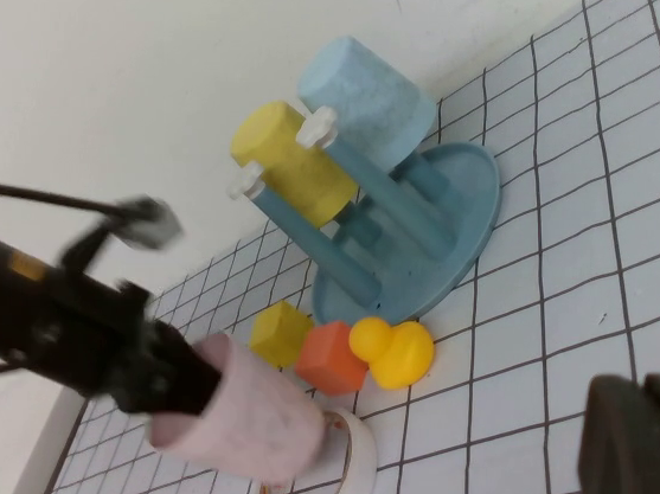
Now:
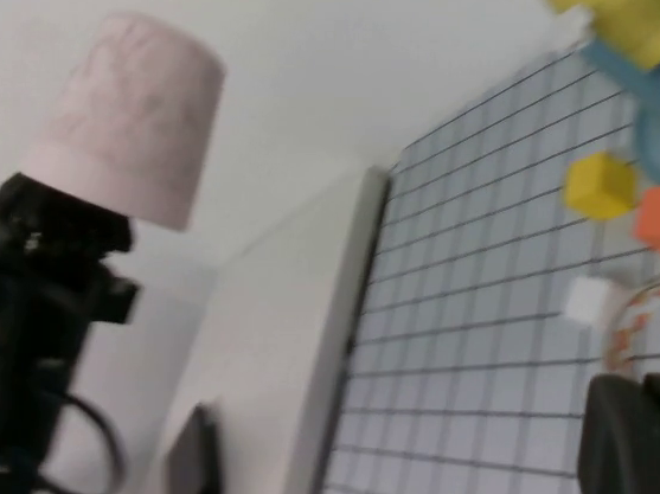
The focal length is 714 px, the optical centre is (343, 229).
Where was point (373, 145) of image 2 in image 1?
hidden
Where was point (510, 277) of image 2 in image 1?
hidden
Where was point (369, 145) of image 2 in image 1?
hidden
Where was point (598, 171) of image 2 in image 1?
[278, 317]
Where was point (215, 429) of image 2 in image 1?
out of view
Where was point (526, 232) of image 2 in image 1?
hidden
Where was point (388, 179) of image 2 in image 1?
hidden
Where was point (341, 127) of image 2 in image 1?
hidden
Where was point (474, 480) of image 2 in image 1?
out of view
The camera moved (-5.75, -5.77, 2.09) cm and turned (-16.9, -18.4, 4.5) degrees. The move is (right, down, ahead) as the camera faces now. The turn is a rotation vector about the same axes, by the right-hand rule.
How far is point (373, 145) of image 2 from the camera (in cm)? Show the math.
Same point in image 1: hidden, so can't triangulate
Depth by eye ≈ 100.2 cm
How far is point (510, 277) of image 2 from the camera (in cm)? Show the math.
Same point in image 1: hidden, so can't triangulate
Depth by eye ≈ 63.3 cm
